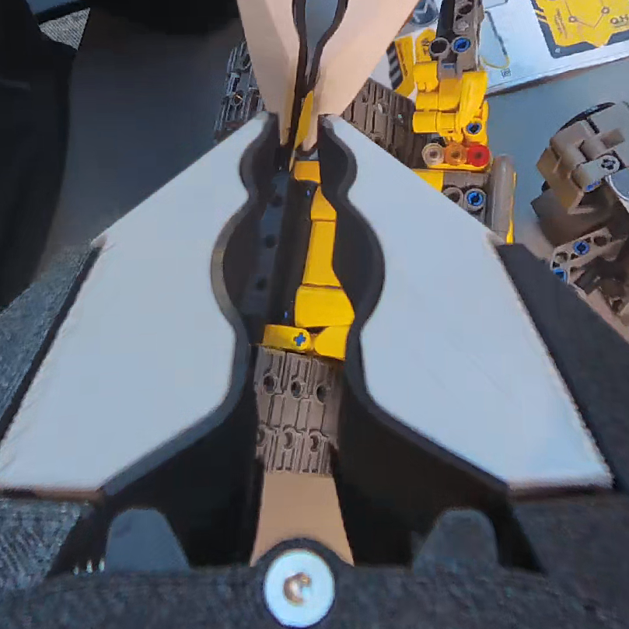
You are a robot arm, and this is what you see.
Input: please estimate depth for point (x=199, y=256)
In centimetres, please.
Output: 9 centimetres or so.
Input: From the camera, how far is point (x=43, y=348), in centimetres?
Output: I'd estimate 8 centimetres.
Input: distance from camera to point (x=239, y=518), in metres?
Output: 0.29 metres or so.
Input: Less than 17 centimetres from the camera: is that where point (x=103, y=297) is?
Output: yes
